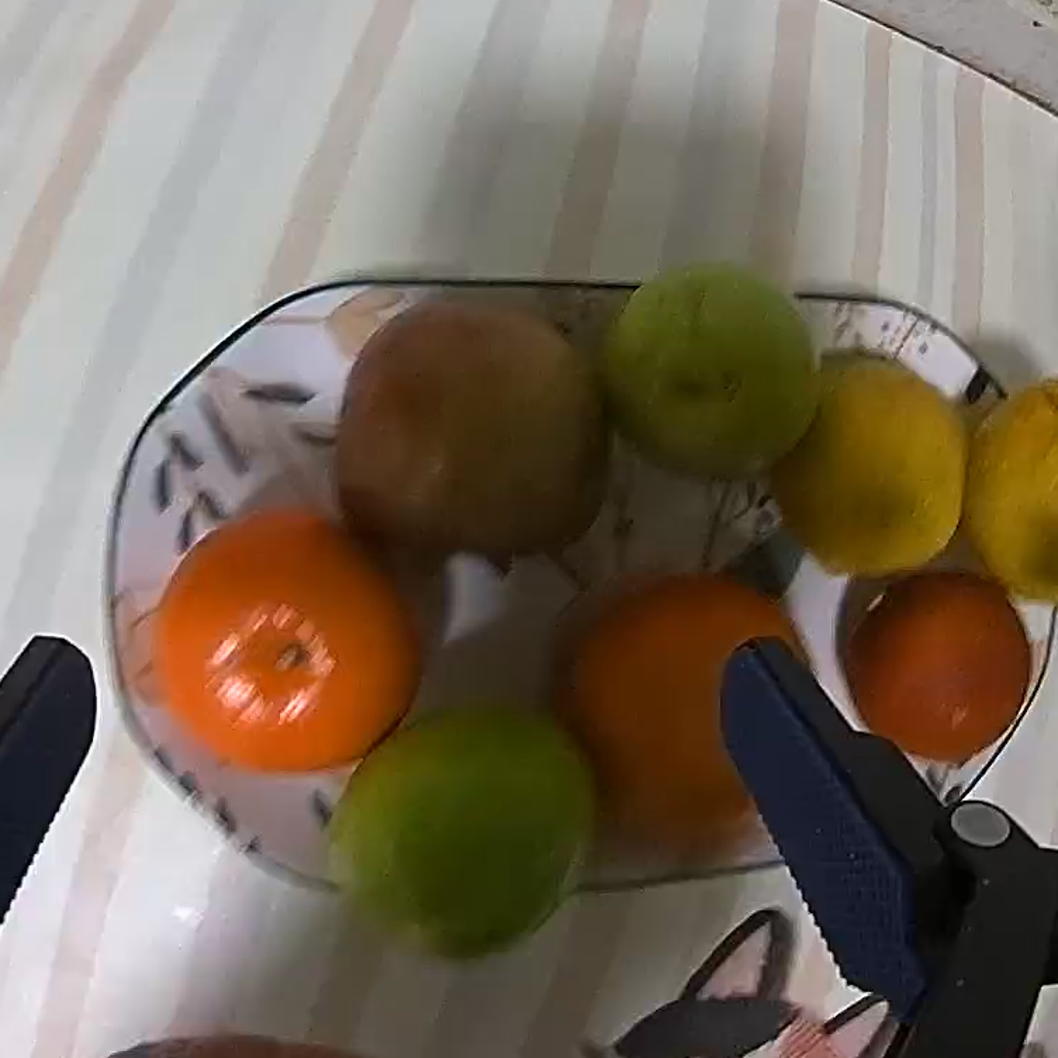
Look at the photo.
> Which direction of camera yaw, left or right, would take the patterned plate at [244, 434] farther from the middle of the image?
right
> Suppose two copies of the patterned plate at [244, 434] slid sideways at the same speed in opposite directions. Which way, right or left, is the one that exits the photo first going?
left
